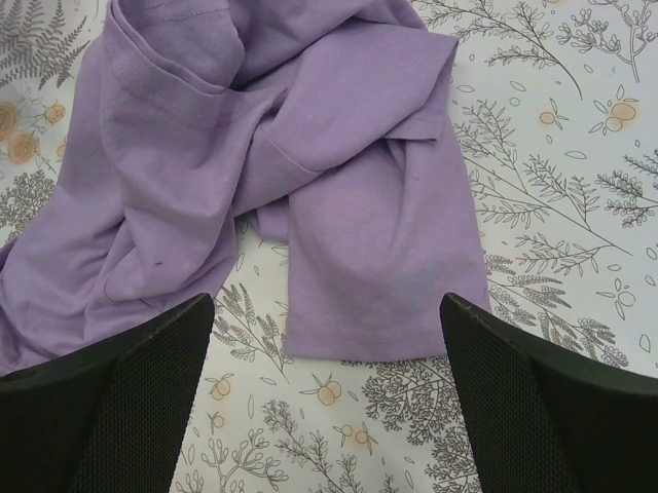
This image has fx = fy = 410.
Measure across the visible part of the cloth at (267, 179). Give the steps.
True size ≈ 26.6 cm
Opposite edges: (55, 187), (464, 172)
Size in pixels = √((464 − 55)² + (187 − 172)²) = 409 px
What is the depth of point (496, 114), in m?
0.26
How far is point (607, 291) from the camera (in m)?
0.22
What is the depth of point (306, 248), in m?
0.24
